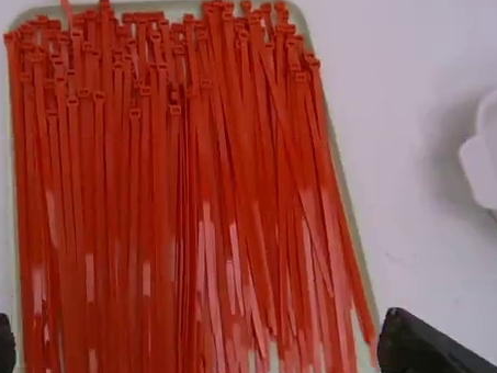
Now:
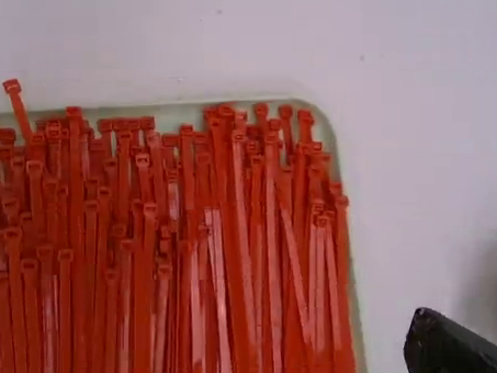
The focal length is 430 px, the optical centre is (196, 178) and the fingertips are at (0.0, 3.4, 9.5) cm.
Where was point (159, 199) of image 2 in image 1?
[170, 65]
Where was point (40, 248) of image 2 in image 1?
[80, 89]
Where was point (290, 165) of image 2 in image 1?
[271, 41]
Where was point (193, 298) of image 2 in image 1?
[199, 130]
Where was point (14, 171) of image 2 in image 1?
[61, 46]
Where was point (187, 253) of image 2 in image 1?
[192, 98]
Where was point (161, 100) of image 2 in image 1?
out of view
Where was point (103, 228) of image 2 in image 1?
[127, 82]
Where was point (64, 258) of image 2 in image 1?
[98, 98]
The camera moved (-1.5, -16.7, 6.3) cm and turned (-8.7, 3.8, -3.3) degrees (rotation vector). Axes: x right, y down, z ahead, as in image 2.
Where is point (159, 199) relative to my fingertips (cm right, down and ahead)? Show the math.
In image 1: (170, 65)
Lens distortion: small
With the camera's turn undone = (170, 65) rotated by (8.7, -3.8, 3.3) degrees = (148, -11)
Shift in y = -11 − 199 = -210 px
Pixels from centre = -11 − 178 = -189 px
Depth = (focal length × move down − pixels from centre × move ahead) ÷ shift = (430 × (-16.7) − (-189) × 6.3) ÷ (-210) = (-7181 − (-1190.7)) ÷ (-210) = -5990.3 ÷ (-210) = 28.5 cm
Right of the camera = (x − centre x) × depth ÷ focal length = (159 − 196) × 28.5 ÷ 430 = -2.5 cm
Down from the camera = (y − centre y) × depth ÷ focal length = (199 − 178) × 28.5 ÷ 430 = 1.4 cm
From the fingertips = (right, down, depth) − fingertips = (-2.5, 1.4, 28.5) − (0.0, 3.4, 9.5) = (-2.5, -2.0, 19.0) cm
Would closing now pinch that exact spot? no
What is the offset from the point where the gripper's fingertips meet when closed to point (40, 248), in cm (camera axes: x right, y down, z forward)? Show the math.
In image 1: (80, 89)
Lens distortion: small
With the camera's turn undone = (80, 89) rotated by (8.7, -3.8, 3.3) degrees = (50, 7)
Shift in y = 7 − 248 = -241 px
Pixels from centre = 7 − 178 = -171 px
Depth = (focal length × move down − pixels from centre × move ahead) ÷ shift = (430 × (-16.7) − (-171) × 6.3) ÷ (-241) = (-7181 − (-1077.3)) ÷ (-241) = -6103.7 ÷ (-241) = 25.3 cm
Right of the camera = (x − centre x) × depth ÷ focal length = (40 − 196) × 25.3 ÷ 430 = -9.2 cm
Down from the camera = (y − centre y) × depth ÷ focal length = (248 − 178) × 25.3 ÷ 430 = 4.1 cm
From the fingertips = (right, down, depth) − fingertips = (-9.2, 4.1, 25.3) − (0.0, 3.4, 9.5) = (-9.2, 0.7, 15.8) cm
Would closing now pinch that exact spot? no
